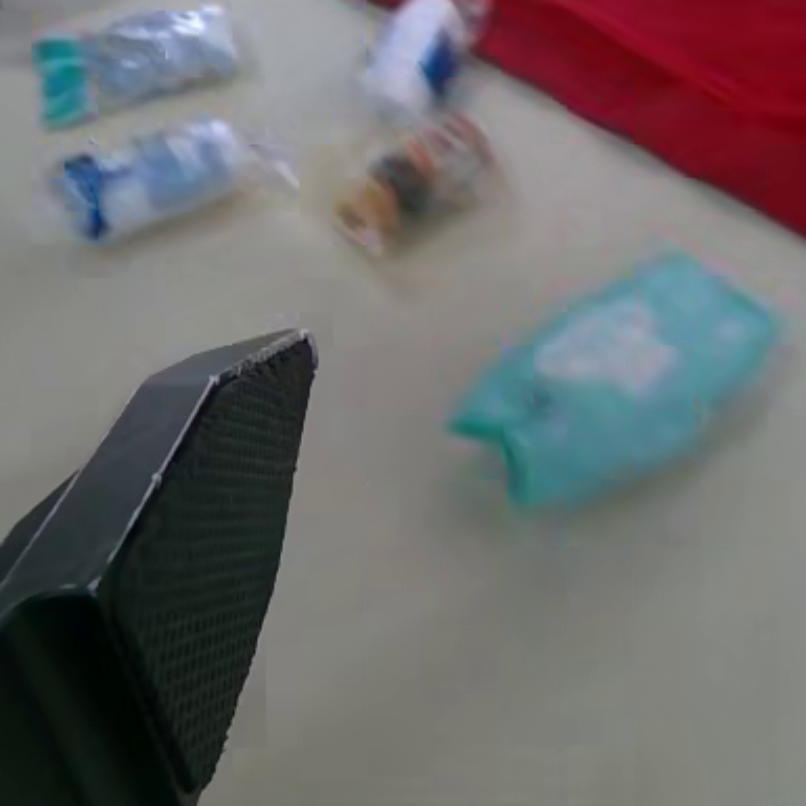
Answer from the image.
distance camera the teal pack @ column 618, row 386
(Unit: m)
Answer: 0.224 metres
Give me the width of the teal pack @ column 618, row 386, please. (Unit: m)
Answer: 0.051 metres
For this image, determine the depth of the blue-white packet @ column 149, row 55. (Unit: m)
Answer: 0.395 metres
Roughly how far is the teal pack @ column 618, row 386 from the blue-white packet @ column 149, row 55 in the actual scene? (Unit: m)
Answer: 0.300 metres
